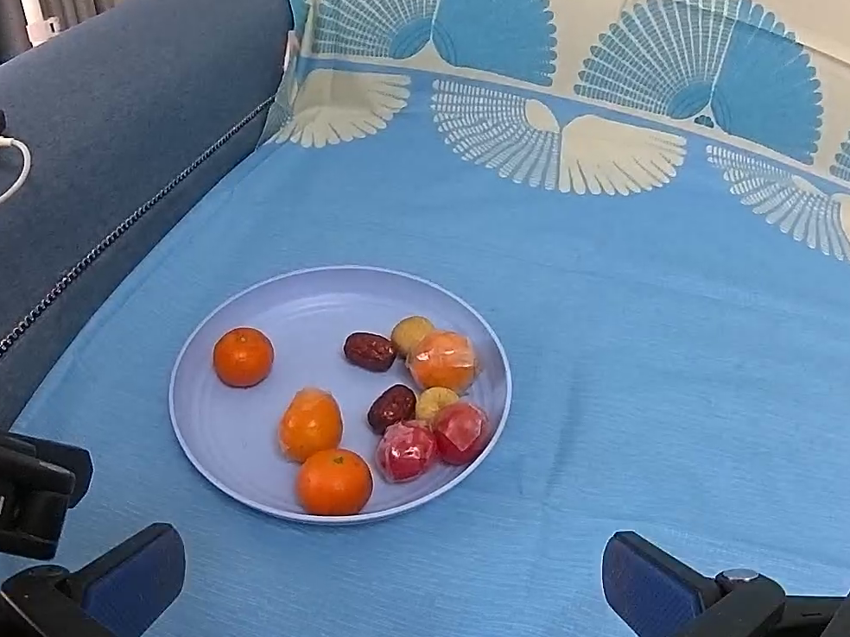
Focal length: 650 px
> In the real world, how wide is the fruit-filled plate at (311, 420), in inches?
8 inches.
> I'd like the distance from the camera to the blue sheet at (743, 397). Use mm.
390 millimetres.
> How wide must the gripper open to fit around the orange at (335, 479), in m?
0.04 metres.
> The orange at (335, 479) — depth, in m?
0.32 metres.
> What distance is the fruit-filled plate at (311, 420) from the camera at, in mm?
345 millimetres.
